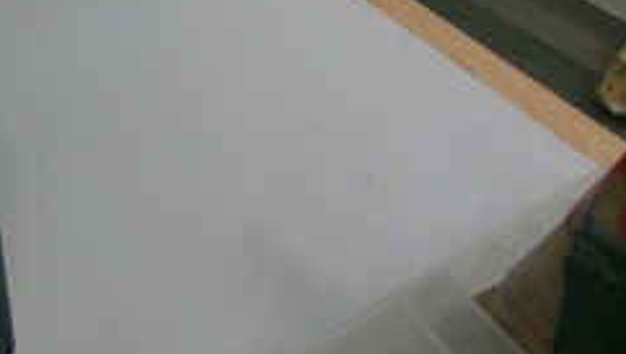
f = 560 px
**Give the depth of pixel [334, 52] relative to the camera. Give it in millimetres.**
About 437 mm.

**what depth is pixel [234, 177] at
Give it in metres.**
About 0.345 m.

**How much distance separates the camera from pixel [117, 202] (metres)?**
About 0.320 m.

